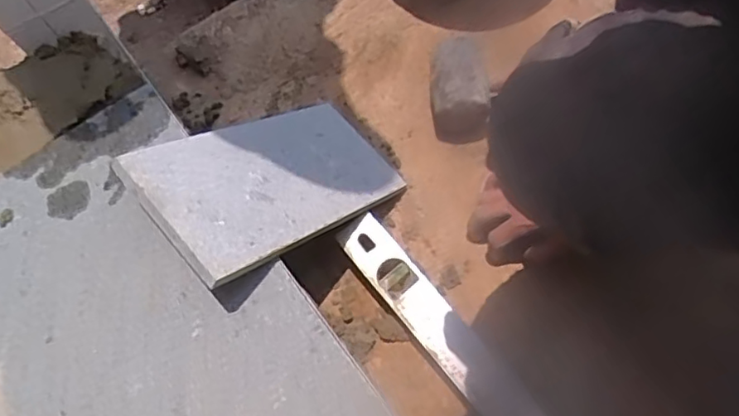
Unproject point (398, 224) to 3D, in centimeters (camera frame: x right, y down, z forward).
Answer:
(3.4, 2.0, 70.0)

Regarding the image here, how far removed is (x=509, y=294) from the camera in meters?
0.661

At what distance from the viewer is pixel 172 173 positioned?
53.4cm

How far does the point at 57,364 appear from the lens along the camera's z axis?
0.514 meters

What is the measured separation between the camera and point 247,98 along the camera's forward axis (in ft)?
2.517

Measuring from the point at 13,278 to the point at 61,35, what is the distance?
295 millimetres

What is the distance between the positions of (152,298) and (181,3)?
0.677m

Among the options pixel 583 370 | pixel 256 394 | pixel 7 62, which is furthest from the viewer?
pixel 7 62

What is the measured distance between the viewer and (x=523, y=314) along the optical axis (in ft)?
2.147

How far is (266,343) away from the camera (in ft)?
1.693

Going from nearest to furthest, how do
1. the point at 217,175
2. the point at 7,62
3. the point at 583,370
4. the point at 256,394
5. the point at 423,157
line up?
the point at 256,394 → the point at 217,175 → the point at 583,370 → the point at 423,157 → the point at 7,62

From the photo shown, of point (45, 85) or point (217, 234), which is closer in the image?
point (217, 234)

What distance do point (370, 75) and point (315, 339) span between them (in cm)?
39.3

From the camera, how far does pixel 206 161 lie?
1.863 feet

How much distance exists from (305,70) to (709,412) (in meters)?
0.611

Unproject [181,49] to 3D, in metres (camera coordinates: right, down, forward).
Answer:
(-0.249, -0.210, 0.769)

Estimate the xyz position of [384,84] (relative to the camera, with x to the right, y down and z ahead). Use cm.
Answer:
(2.0, -16.4, 76.9)

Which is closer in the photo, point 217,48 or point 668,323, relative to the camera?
point 668,323

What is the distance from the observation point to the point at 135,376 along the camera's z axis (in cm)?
51.1

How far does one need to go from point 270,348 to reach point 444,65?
0.394 m

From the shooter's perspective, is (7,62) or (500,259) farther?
(7,62)

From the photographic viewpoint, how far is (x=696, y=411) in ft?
1.925

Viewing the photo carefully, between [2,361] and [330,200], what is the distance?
0.335 m
